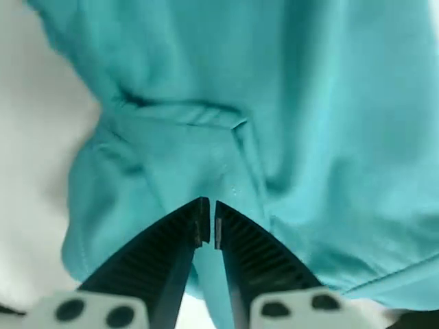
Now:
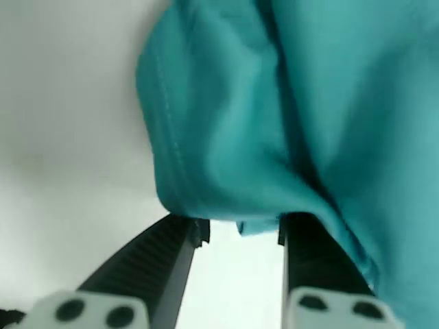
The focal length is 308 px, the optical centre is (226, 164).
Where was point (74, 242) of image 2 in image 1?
[37, 265]
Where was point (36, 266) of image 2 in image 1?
[12, 278]
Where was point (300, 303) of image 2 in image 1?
on the gripper
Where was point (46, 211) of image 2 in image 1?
[18, 244]
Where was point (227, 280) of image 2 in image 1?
hidden
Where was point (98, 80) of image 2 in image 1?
[50, 173]
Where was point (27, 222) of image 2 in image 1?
[6, 250]
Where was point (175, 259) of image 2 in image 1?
on the gripper
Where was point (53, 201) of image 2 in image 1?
[22, 238]
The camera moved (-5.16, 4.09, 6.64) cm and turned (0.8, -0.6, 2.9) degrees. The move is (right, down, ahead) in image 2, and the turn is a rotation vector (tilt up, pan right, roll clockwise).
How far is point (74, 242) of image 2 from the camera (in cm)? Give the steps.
Match in image 1: (37, 265)
Lens distortion: small
Without the rotation = (37, 265) rotated by (-0.8, 0.6, -2.9) degrees = (46, 278)
Parallax in y = 278 - 242 = 36 px
Pixels from centre = 278 - 164 = 114 px
Depth = (focal length · move down - pixels from centre · move ahead) / parallax = (308 · 4.09 - 114 · 6.64) / 36 = (1259.72 - 756.96) / 36 = 502.76 / 36 = 14.0 cm
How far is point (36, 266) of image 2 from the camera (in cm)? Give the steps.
Match in image 1: (12, 278)
Lens distortion: small
Without the rotation = (12, 278) rotated by (-0.8, 0.6, -2.9) degrees = (22, 293)
Parallax in y = 293 - 266 = 27 px
Pixels from centre = 293 - 164 = 129 px
Depth = (focal length · move down - pixels from centre · move ahead) / parallax = (308 · 4.09 - 129 · 6.64) / 27 = (1259.72 - 856.56) / 27 = 403.16 / 27 = 14.9 cm
